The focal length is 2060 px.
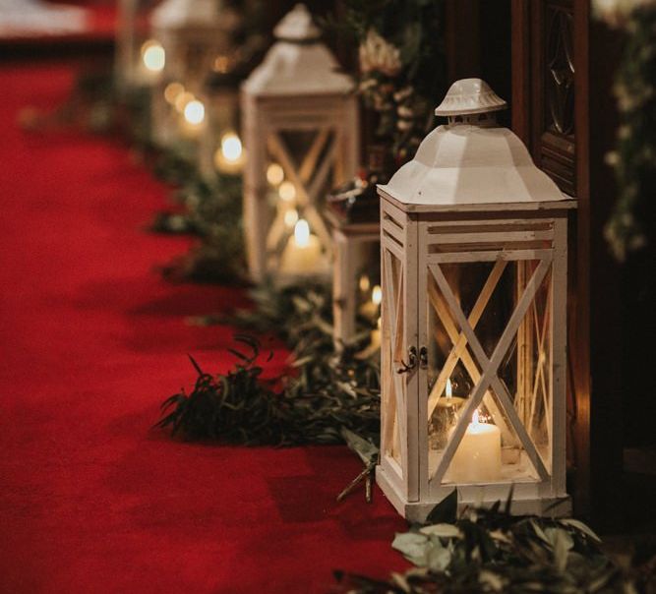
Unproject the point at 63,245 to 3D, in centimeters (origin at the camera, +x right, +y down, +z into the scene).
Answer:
(-134, -26, 1044)

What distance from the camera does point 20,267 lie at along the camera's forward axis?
9.74 metres

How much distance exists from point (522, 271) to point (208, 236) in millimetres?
5513

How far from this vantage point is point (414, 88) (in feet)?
23.1

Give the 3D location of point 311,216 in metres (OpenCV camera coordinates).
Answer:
(-0.07, -0.34, 8.84)

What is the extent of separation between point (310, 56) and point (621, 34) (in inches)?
154

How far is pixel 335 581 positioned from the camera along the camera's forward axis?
4.71 metres

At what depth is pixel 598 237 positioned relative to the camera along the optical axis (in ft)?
16.3

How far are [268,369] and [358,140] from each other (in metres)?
1.81

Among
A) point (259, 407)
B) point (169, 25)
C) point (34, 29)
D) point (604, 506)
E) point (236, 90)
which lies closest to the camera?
point (604, 506)

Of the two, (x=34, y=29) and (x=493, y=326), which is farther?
(x=34, y=29)

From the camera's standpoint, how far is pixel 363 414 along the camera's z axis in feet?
20.2

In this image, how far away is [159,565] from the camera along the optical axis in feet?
16.0

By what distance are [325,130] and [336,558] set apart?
404cm

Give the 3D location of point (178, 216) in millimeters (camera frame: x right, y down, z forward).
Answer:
(-795, -426, 10966)

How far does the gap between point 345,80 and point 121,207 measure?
11.3 ft

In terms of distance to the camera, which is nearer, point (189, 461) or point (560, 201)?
point (560, 201)

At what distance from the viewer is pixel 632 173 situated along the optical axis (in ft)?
12.6

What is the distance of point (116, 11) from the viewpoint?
86.8 ft

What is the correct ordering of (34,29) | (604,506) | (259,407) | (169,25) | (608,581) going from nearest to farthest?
(608,581), (604,506), (259,407), (169,25), (34,29)

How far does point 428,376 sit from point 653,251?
653 mm

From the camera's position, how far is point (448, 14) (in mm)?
6831

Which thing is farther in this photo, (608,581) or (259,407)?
(259,407)
